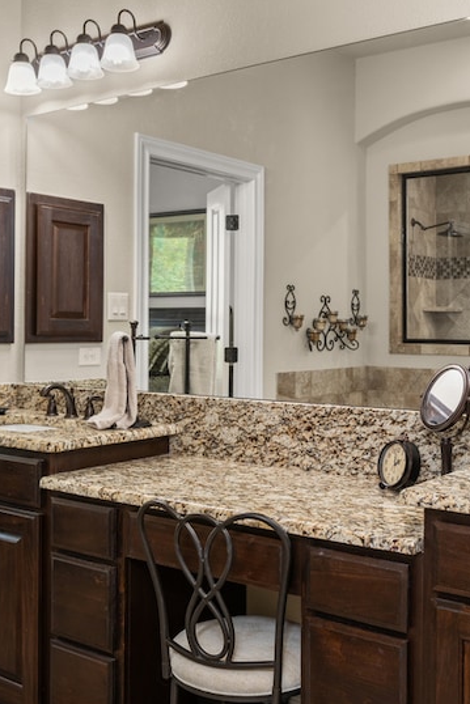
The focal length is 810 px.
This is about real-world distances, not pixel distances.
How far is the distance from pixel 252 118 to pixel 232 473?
46.1 inches

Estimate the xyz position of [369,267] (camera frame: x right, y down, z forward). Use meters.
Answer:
(0.40, -0.25, 2.39)

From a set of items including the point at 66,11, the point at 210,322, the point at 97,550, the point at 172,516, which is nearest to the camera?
the point at 172,516

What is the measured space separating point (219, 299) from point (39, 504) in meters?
0.87

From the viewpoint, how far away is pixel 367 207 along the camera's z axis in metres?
2.40

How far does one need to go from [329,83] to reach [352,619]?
1598mm

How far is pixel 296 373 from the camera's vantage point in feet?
8.40

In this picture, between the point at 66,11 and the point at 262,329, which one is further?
the point at 66,11

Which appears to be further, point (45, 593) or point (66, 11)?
point (66, 11)

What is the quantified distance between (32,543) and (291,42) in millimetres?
1789

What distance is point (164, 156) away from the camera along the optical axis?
2928 mm

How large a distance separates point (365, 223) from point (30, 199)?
1624 mm

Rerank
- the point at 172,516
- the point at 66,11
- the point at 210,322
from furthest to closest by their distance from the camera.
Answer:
the point at 66,11, the point at 210,322, the point at 172,516

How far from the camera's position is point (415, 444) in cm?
231

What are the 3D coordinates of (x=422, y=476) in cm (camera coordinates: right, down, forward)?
(54, 36, 229)

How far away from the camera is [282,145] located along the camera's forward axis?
8.55 feet

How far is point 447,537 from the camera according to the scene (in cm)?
166

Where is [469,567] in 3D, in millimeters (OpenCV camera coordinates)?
(478, 438, 1625)

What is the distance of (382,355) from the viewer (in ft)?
7.76

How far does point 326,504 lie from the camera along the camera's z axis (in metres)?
2.04

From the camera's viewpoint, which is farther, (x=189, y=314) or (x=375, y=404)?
(x=189, y=314)

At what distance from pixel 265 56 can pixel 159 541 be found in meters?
1.60

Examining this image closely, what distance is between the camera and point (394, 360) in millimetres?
2343
